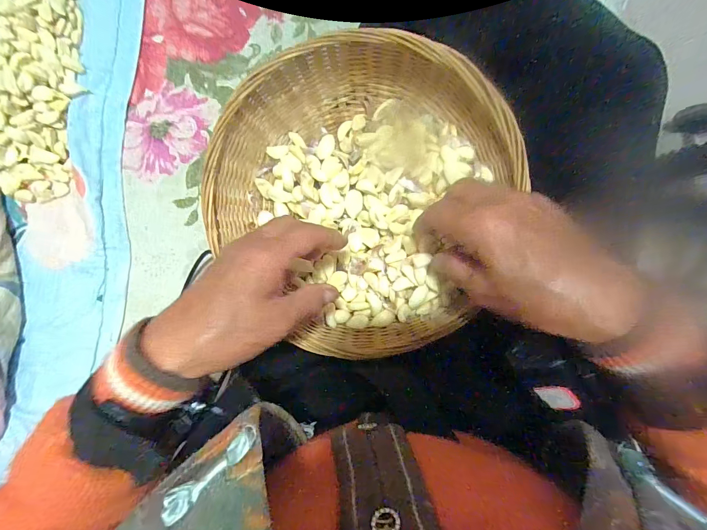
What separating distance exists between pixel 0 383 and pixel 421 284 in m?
0.515

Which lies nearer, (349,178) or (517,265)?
(517,265)

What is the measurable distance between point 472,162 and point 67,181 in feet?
1.581

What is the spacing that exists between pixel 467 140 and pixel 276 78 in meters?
0.166

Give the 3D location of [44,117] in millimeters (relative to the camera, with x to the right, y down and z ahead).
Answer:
(-374, -179, 412)

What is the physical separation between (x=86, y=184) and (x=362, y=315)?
0.381 metres

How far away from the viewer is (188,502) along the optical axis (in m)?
0.130

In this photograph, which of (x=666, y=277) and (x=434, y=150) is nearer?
(x=434, y=150)

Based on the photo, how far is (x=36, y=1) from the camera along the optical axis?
405 mm

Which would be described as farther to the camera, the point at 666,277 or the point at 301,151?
the point at 666,277

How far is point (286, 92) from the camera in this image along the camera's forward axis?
0.290m

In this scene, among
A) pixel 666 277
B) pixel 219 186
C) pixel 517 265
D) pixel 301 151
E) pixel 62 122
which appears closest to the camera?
pixel 517 265

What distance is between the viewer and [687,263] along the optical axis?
805 millimetres

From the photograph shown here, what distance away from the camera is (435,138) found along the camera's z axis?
303mm

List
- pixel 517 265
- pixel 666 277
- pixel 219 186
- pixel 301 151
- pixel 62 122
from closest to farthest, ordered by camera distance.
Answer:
1. pixel 517 265
2. pixel 219 186
3. pixel 301 151
4. pixel 62 122
5. pixel 666 277

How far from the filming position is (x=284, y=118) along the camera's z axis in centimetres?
30.8

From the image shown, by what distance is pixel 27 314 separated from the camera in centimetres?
43.2

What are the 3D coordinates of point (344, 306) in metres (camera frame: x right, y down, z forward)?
(-0.008, 0.037, 0.306)

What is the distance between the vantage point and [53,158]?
1.377 feet

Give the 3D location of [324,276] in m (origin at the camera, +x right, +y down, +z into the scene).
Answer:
(-0.027, 0.011, 0.314)

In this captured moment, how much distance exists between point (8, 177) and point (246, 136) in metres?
0.372

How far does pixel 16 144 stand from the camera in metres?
0.415

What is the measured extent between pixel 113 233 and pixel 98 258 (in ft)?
0.115
